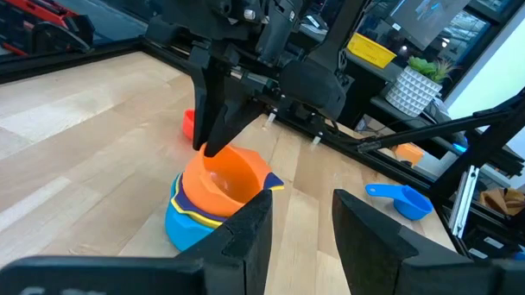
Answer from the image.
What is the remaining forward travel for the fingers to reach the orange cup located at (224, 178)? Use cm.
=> 14.9
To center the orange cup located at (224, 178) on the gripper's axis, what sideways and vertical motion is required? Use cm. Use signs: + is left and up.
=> 6.0, -6.2
